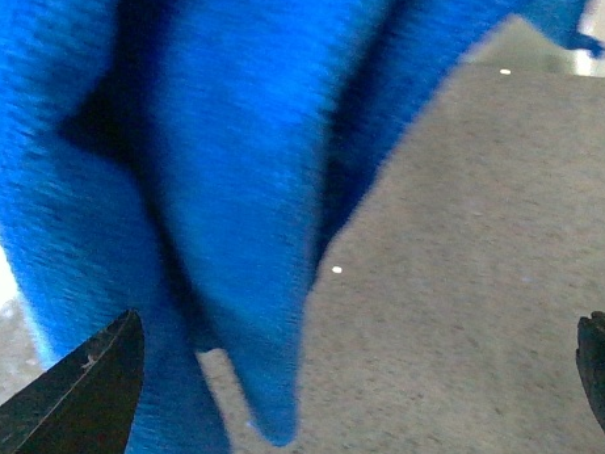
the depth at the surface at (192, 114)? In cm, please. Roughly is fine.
10
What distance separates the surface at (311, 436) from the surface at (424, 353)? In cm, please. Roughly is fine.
10
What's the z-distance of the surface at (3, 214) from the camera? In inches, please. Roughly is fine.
4
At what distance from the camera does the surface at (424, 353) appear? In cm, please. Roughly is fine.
37
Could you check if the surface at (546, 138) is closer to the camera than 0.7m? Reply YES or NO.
YES
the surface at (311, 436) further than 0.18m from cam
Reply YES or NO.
YES
